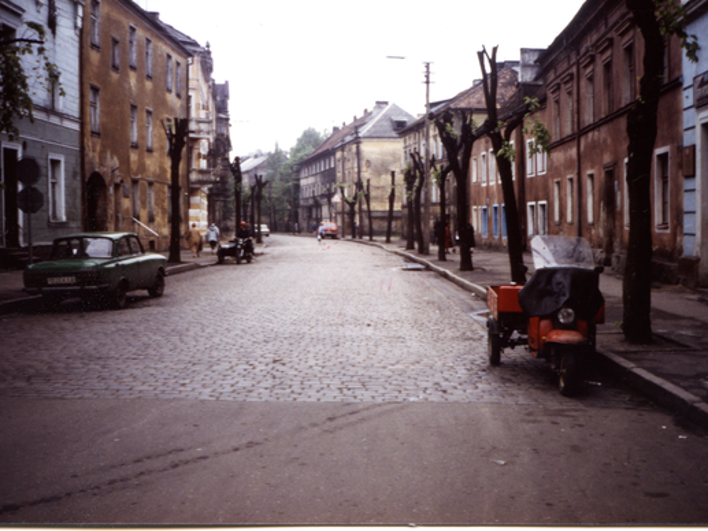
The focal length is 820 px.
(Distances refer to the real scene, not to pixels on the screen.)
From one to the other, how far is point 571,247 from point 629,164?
2.22m

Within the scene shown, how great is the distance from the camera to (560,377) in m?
7.54

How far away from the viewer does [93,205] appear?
31822 mm

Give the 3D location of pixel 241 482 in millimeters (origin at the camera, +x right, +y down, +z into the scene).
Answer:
(-638, 1233, 4644)

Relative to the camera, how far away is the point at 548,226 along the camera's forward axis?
112ft

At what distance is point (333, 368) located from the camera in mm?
8684

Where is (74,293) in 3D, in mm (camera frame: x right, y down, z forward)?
(-4952, 498, 14542)

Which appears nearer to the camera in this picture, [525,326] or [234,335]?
[525,326]

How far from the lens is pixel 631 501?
4.32 m

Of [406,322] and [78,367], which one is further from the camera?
[406,322]

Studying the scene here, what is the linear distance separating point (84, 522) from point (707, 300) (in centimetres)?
1227

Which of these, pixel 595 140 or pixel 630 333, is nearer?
pixel 630 333

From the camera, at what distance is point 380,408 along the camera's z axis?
6708 mm

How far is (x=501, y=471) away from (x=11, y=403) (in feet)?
14.1

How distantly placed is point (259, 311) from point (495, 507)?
10652mm

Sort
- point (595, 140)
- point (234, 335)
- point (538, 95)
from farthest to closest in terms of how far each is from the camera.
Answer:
point (538, 95) > point (595, 140) > point (234, 335)

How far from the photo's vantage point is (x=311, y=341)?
10.8 m

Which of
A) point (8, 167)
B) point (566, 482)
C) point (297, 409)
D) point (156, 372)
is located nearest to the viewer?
point (566, 482)

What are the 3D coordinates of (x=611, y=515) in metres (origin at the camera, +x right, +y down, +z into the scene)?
(1.31, 1.27, 4.12)

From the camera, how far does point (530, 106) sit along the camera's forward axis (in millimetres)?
18096

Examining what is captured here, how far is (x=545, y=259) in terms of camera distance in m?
8.09

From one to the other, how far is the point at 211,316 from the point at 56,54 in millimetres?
14804

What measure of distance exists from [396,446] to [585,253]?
3463 mm
